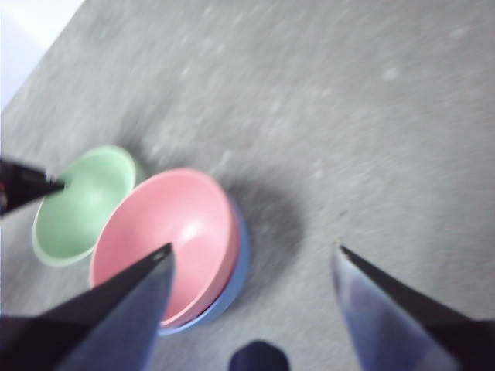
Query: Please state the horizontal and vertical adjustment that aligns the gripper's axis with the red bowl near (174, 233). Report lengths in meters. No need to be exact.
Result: left by 0.09m and down by 0.12m
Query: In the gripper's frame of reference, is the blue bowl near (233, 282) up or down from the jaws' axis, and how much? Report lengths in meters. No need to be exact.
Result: down by 0.11m
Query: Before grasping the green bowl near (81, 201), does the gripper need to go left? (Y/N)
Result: Y
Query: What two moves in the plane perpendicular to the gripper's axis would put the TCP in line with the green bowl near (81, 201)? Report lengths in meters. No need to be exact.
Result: left by 0.23m and down by 0.12m
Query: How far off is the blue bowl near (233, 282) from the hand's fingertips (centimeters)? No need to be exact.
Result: roughly 18cm
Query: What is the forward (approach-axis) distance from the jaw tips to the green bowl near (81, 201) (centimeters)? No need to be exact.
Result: roughly 32cm
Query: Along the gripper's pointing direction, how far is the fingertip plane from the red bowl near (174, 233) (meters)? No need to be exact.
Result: roughly 0.23m
